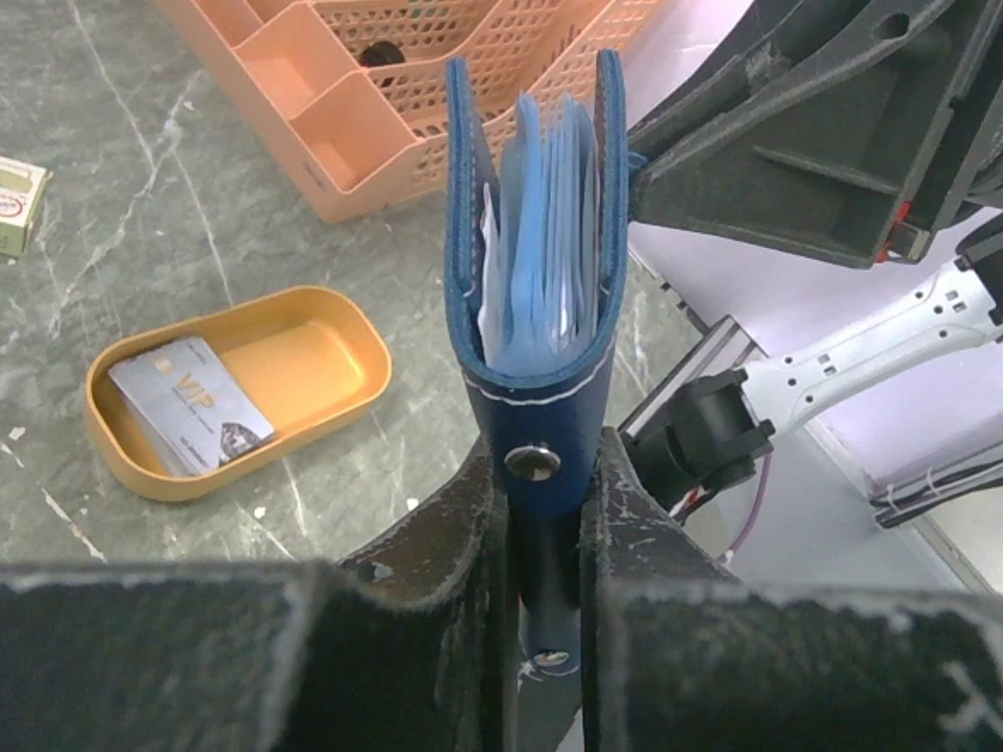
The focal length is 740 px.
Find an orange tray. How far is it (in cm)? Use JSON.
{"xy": [296, 342], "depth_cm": 55.5}
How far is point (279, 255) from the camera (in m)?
0.590
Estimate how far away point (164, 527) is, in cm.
44.5
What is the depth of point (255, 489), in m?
0.487
